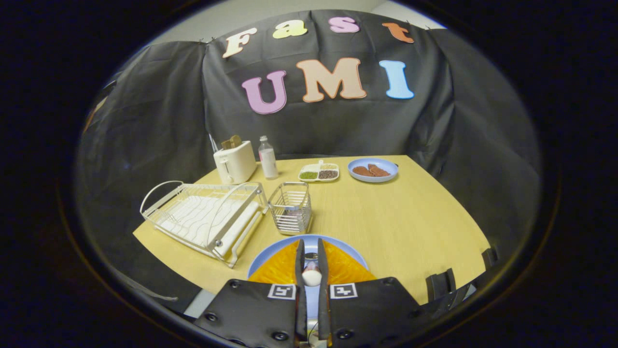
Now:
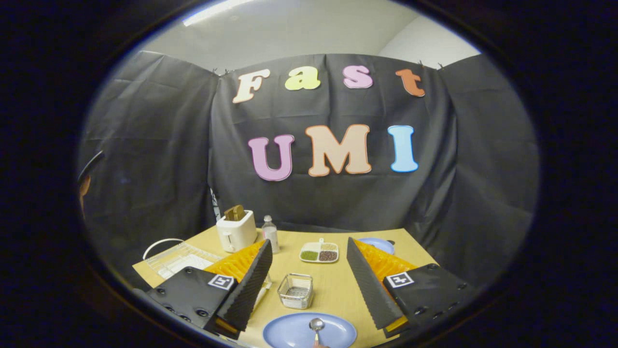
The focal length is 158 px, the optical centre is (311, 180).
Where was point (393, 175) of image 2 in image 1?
[389, 101]
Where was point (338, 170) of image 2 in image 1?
[332, 95]
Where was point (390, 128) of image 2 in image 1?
[381, 62]
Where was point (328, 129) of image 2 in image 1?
[319, 62]
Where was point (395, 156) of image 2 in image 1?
[389, 85]
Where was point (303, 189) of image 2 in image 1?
[300, 118]
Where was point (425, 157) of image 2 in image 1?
[420, 90]
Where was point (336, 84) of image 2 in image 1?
[323, 30]
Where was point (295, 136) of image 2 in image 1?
[286, 71]
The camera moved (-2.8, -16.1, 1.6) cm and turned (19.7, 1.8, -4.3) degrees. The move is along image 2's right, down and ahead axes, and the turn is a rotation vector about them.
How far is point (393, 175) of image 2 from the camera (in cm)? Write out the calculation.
In image 1: (389, 101)
Lens distortion: too large to triangulate
Depth ≈ 77.3 cm
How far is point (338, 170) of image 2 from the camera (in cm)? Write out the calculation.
In image 1: (332, 95)
Lens distortion: too large to triangulate
Depth ≈ 83.9 cm
